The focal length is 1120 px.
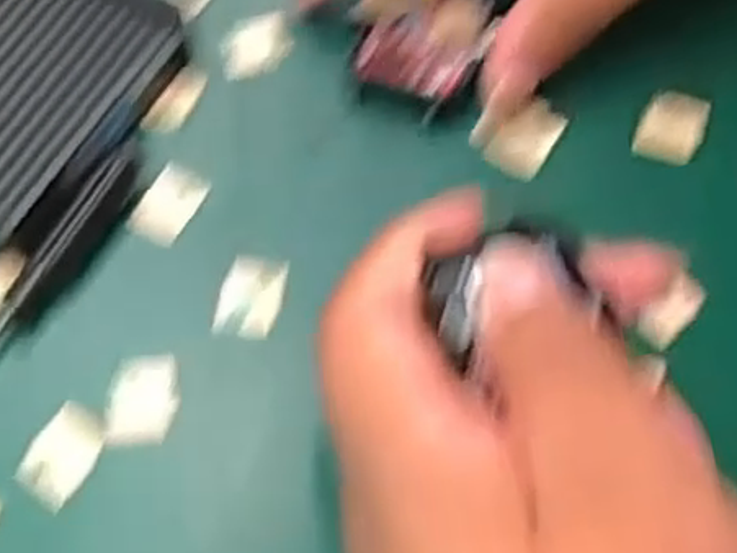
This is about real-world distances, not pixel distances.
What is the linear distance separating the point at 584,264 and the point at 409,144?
3.45 inches

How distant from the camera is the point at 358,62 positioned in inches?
12.87

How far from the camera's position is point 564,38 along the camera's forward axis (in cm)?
32.2

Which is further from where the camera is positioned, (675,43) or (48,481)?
(675,43)

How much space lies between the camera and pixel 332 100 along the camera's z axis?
0.332 meters

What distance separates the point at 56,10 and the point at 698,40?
0.184m

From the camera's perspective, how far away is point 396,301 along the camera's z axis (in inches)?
9.54

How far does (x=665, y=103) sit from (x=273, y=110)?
11.1cm

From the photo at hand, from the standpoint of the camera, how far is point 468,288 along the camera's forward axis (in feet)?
0.813

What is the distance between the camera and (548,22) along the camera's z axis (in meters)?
0.317

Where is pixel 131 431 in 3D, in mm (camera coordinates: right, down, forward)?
(-60, 40, 286)

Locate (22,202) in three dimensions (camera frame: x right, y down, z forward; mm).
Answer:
(-95, -20, 299)

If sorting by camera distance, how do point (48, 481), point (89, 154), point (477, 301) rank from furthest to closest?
point (89, 154) > point (48, 481) > point (477, 301)

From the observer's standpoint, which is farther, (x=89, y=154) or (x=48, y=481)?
(x=89, y=154)

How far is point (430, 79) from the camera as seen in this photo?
0.328 m

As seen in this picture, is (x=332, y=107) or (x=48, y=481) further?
(x=332, y=107)

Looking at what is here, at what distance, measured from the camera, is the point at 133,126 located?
313 millimetres

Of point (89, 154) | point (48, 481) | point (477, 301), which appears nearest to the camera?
point (477, 301)

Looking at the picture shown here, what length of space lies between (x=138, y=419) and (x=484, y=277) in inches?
3.91

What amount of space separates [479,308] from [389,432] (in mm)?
41

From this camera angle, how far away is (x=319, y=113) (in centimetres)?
33.1

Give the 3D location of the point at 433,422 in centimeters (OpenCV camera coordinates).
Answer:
(1.2, 2.7, 22.0)

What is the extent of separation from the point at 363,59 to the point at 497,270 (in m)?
0.103
